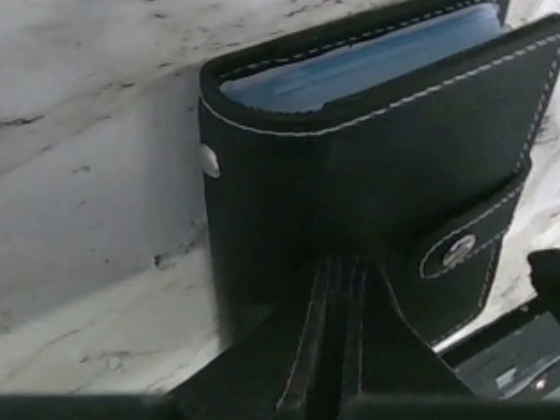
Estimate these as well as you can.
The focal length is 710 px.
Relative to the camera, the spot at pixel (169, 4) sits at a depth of 4.3 in.
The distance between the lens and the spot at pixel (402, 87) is 4.6 in.
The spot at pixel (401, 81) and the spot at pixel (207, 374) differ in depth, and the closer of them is the spot at pixel (207, 374).
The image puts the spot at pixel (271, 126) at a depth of 4.4 in.
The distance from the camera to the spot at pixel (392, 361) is 3.5 in.
